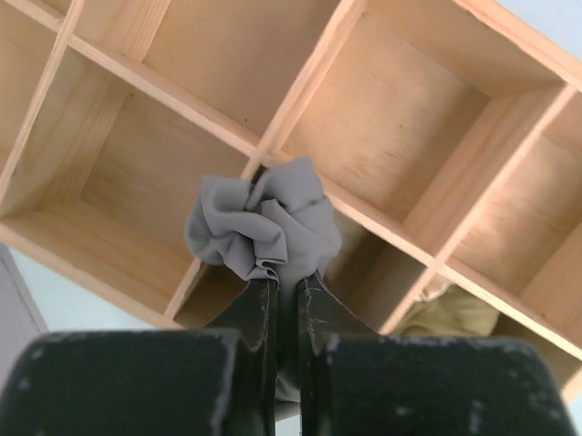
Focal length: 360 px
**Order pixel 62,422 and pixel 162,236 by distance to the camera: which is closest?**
Pixel 62,422

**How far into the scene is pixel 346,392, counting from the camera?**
3.1 cm

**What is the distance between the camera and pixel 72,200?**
17.5 cm

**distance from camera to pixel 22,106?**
16.8 cm

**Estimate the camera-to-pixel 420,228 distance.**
15.4 cm

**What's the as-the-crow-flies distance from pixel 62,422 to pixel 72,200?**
17.2 cm

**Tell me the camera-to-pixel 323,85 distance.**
16.0 cm

